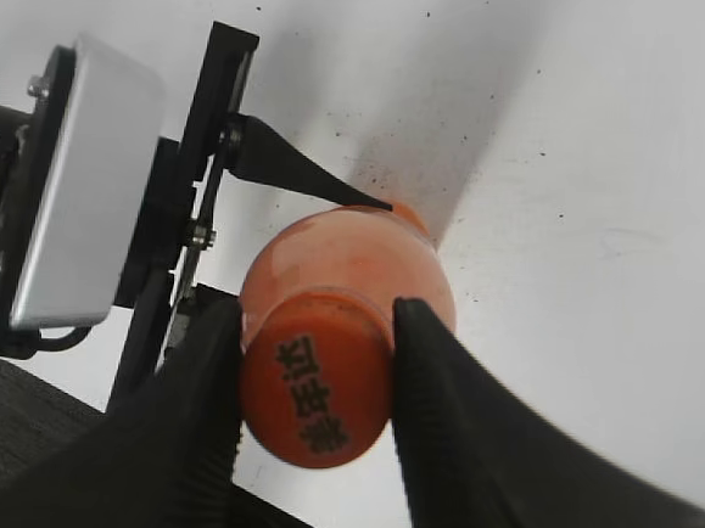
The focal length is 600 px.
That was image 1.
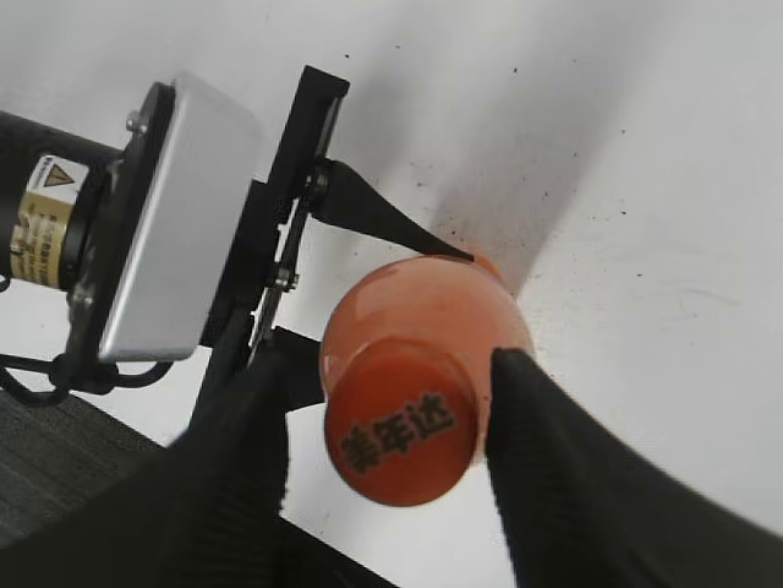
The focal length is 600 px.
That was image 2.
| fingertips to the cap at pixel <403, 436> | 13 millimeters |
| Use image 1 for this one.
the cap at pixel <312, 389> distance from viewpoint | 108 millimeters |
